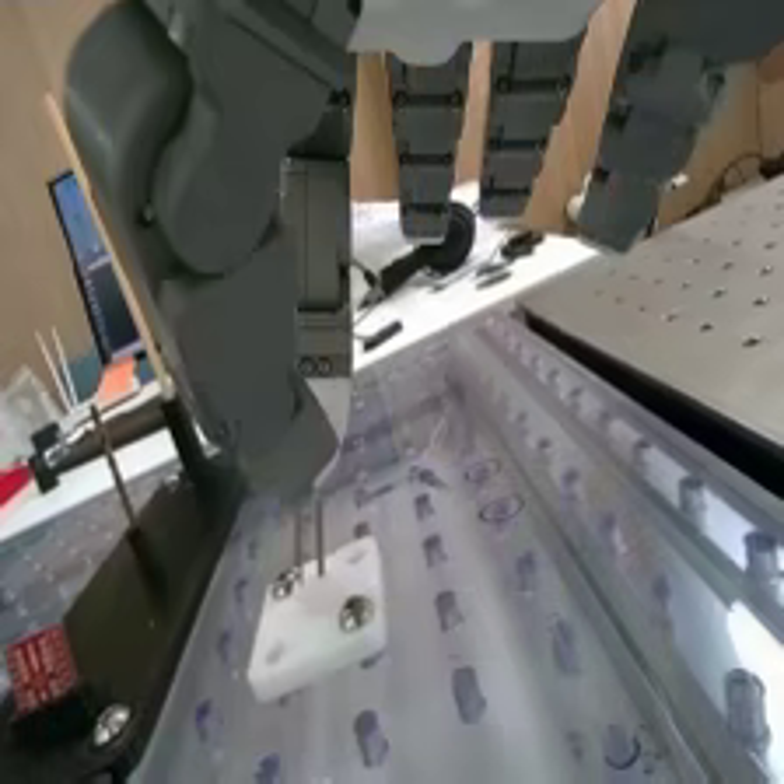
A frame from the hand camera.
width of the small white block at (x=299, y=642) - 4.1 centimeters
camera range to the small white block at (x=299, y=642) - 13.7 centimeters
